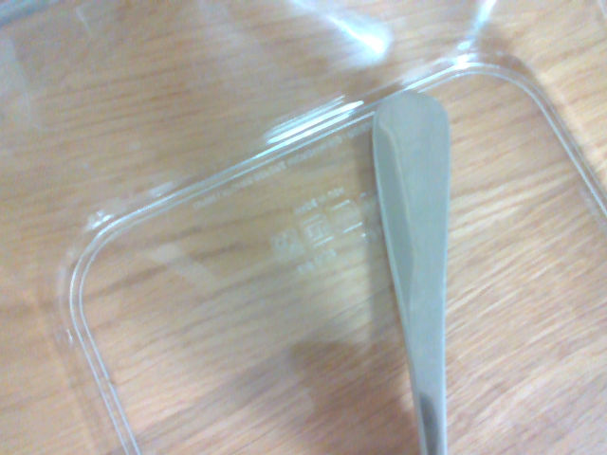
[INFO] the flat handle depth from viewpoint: 16 centimetres
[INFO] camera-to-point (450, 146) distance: 16 centimetres
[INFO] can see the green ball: nope
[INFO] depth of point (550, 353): 15 centimetres
